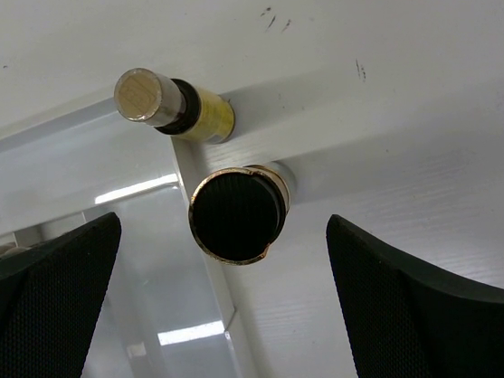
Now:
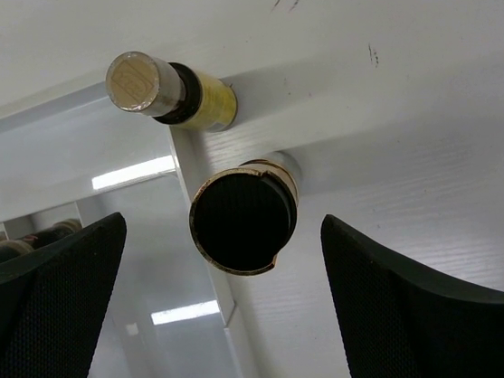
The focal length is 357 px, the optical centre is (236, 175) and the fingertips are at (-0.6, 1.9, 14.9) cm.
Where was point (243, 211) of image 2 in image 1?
[237, 206]
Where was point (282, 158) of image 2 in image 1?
[277, 167]
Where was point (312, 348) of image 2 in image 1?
[312, 353]
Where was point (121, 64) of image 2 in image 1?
[127, 79]
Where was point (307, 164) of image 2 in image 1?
[301, 173]
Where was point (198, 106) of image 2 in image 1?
[197, 118]
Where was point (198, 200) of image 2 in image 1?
[196, 197]
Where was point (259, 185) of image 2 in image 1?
[251, 183]
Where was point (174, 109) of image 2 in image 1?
[175, 120]
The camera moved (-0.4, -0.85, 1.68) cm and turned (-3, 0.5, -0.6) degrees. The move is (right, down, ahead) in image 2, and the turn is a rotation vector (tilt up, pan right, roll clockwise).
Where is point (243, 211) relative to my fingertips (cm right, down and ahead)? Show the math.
In image 1: (237, 206)
Lens distortion: small
With the camera's turn undone = (237, 206) rotated by (3, -0.5, 0.6) degrees = (234, 187)
Disparity in y = 187 - 211 = -24 px
Pixels from centre = 187 - 175 = 12 px
Depth = (focal length × move down - pixels from centre × move ahead) / disparity = (357 × (-0.85) - 12 × 1.68) / (-24) = (-303.45 - 20.16) / (-24) = -323.61 / (-24) = 13.5 cm
Right of the camera = (x - centre x) × depth / focal length = (243 - 236) × 13.5 / 357 = 0.3 cm
Down from the camera = (y - centre y) × depth / focal length = (211 - 175) × 13.5 / 357 = 1.4 cm
Offset = (right, down, depth) - fingertips = (0.3, 1.4, 13.5) - (-0.6, 1.9, 14.9) = (0.9, -0.5, -1.4) cm
If I closed now, would that point be between the fingertips? maybe
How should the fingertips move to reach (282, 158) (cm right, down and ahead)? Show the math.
In image 1: (277, 167)
Lens distortion: small
With the camera's turn undone = (277, 167) rotated by (3, -0.5, 0.6) degrees = (274, 149)
Disparity in y = 149 - 158 = -9 px, too small to triangulate
Depth by eye ≈ 28.6 cm
Right of the camera = (x - centre x) × depth / focal length = (282 - 236) × 28.6 / 357 = 3.7 cm
Down from the camera = (y - centre y) × depth / focal length = (158 - 175) × 28.6 / 357 = -1.4 cm
Offset = (right, down, depth) - fingertips = (3.7, -1.4, 28.6) - (-0.6, 1.9, 14.9) = (4.3, -3.3, 13.7) cm
If I closed now, would that point be between the fingertips? no
